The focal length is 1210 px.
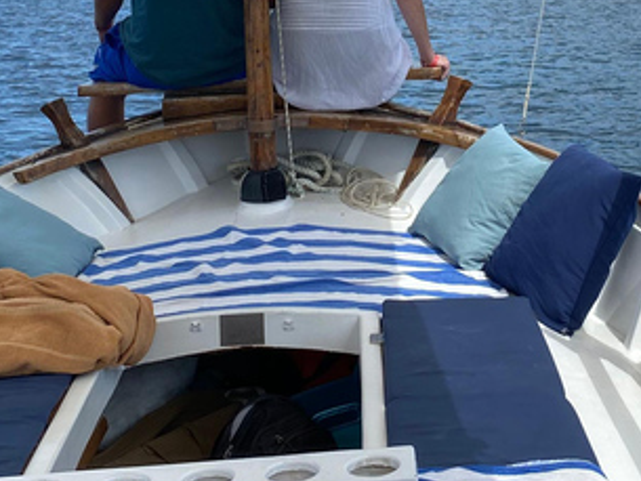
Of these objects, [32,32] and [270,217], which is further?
[32,32]

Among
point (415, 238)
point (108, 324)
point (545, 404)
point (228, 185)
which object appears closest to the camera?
point (545, 404)

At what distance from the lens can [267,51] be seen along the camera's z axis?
174 inches

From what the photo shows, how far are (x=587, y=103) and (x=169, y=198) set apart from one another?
14423mm

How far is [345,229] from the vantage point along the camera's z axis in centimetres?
416

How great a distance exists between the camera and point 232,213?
4.57 metres

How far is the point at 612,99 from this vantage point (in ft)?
61.3

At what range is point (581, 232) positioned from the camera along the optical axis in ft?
11.3

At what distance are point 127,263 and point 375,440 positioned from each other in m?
1.51

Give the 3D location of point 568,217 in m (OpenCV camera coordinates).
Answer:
(0.72, -0.07, 3.49)

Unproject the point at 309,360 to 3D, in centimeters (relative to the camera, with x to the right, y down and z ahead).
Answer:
(-3, 39, 392)

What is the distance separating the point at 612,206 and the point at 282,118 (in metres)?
1.67

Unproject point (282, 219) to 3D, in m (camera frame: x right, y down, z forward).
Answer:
(-0.13, -0.07, 4.40)

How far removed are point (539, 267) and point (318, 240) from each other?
0.81m

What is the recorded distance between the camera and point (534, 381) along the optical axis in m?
2.71

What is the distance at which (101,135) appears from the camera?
4830 millimetres

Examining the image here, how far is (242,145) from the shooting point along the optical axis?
5133 millimetres

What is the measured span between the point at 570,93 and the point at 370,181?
51.3 ft

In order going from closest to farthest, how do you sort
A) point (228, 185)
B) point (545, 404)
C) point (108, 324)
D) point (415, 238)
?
point (545, 404) < point (108, 324) < point (415, 238) < point (228, 185)

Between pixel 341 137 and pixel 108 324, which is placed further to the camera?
pixel 341 137

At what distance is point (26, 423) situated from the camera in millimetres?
2672

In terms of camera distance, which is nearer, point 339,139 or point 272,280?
point 272,280

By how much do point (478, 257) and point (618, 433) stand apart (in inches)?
39.3
